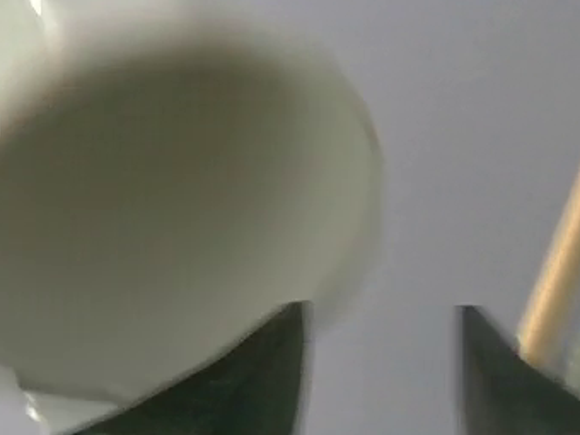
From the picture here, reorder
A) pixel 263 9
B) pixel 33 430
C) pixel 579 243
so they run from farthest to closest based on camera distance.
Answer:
pixel 33 430
pixel 263 9
pixel 579 243

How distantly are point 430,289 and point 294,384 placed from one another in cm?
68.2

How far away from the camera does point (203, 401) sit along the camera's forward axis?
0.301 feet

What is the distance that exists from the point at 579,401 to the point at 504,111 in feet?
2.20

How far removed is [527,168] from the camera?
0.73m

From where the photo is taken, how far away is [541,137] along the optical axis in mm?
715

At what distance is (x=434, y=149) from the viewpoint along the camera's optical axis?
2.399 ft

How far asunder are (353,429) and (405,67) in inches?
18.30

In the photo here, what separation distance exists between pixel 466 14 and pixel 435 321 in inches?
14.18

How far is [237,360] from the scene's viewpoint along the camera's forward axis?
108 mm

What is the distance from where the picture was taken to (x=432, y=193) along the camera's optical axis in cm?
74.8

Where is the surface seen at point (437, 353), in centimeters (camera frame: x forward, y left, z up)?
(81.8, -18.4, -17.1)

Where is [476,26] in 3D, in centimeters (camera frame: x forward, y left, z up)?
(68.4, -19.5, 20.0)

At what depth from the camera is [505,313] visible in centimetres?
79.1

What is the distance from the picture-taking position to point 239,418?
0.09 metres

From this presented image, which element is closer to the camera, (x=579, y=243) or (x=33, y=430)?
(x=579, y=243)

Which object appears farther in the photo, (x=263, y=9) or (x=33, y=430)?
(x=33, y=430)

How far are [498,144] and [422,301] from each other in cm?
21.0

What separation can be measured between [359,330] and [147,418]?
74.4 cm

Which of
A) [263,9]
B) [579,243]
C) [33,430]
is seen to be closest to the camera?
[579,243]

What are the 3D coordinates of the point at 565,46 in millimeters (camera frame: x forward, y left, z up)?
(681, -292, 183)

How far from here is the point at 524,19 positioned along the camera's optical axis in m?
0.68
